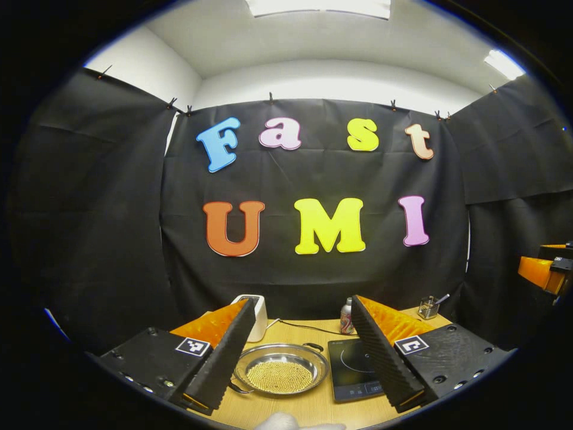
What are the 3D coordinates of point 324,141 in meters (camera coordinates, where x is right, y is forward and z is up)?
(0.198, 0.956, 0.454)

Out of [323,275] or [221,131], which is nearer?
[323,275]

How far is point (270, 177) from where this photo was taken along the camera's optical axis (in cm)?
93.6

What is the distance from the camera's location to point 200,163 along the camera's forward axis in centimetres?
97.2

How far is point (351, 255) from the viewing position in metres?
0.820

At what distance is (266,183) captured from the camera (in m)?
0.931

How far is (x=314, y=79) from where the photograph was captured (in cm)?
114.1

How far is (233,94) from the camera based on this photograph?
1227mm

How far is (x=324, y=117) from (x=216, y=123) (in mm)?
673

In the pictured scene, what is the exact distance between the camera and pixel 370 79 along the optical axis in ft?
3.573

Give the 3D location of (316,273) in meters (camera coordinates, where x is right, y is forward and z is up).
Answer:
(0.132, 0.816, -0.299)

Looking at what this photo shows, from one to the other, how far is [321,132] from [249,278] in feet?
3.061

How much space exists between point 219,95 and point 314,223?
56.46 inches

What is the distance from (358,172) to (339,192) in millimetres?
165

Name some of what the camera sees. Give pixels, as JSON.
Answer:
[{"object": "induction cooktop", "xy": [350, 369]}, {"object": "pot", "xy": [280, 370]}, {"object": "counter", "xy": [317, 409]}]

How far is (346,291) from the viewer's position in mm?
790
